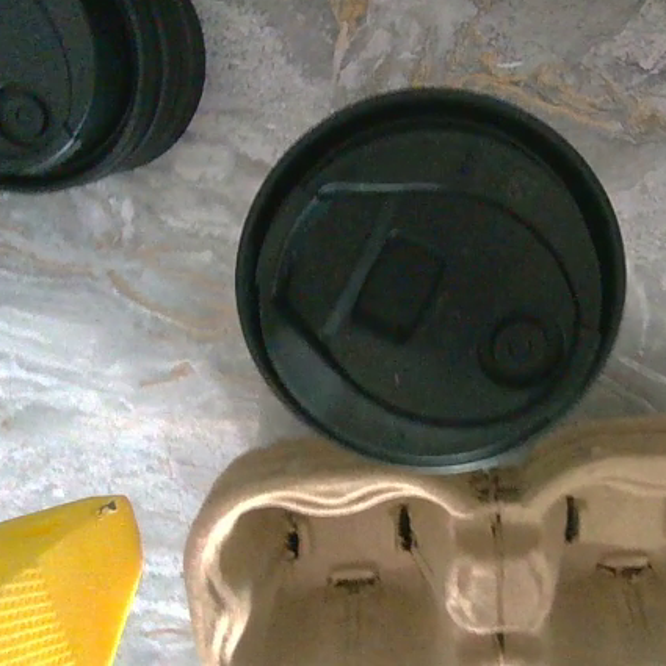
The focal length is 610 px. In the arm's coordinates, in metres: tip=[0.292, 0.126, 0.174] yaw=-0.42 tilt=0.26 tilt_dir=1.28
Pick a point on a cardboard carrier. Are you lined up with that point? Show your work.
Cardboard carrier: at (488, 542)
Going straight down, the gripper lands at: (422, 420)
Offset right in the picture ≈ 0.020 m
Offset up in the picture ≈ -0.072 m
Picture right, in the arm's axes = (cos(yaw), sin(yaw)) = (cos(-0.42), sin(-0.42)) = (0.913, -0.408)
Picture up, in the arm's axes = (-sin(yaw), cos(yaw)) = (0.408, 0.913)
Move = offset right × picture right + offset up × picture up = 0.020 × (0.913, -0.408) + (-0.072) × (0.408, 0.913) = (-0.011, -0.074) m
New position = tip + move = (0.292, 0.126) + (-0.011, -0.074) = (0.281, 0.052) m
Length of the move = √((-0.011)² + (-0.074)²) = 0.075 m
Lined up (within 0.02 m)? 0.075 ≥ 0.02, so no
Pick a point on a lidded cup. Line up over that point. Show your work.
Lidded cup: at (433, 278)
Going straight down, the gripper lands at: (422, 420)
Offset right in the picture ≈ 0.003 m
Offset up in the picture ≈ 0.031 m
Picture right, in the arm's axes = (cos(yaw), sin(yaw)) = (cos(-0.42), sin(-0.42)) = (0.913, -0.408)
Picture up, in the arm's axes = (-sin(yaw), cos(yaw)) = (0.408, 0.913)
Move = offset right × picture right + offset up × picture up = 0.003 × (0.913, -0.408) + 0.031 × (0.408, 0.913) = (0.015, 0.027) m
New position = tip + move = (0.292, 0.126) + (0.015, 0.027) = (0.307, 0.153) m
Length of the move = √(0.015² + 0.027²) = 0.031 m
Lined up before the move (within 0.02 m)? 0.031 ≥ 0.02, so no
